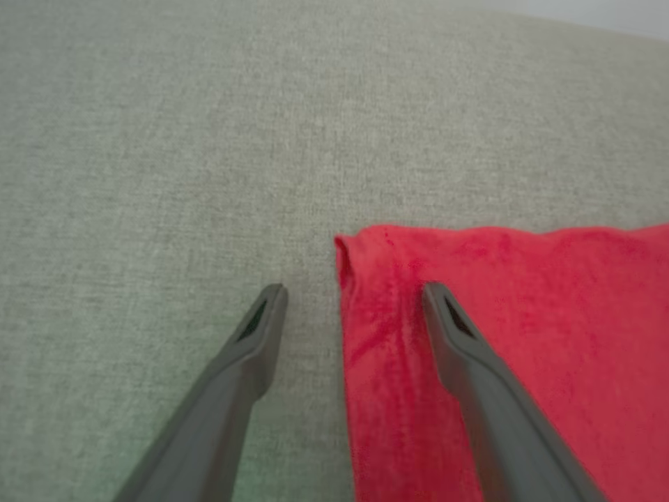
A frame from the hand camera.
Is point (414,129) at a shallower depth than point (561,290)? Nope
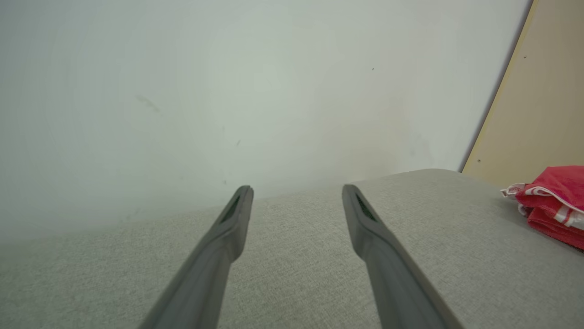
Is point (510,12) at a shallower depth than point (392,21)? Nope
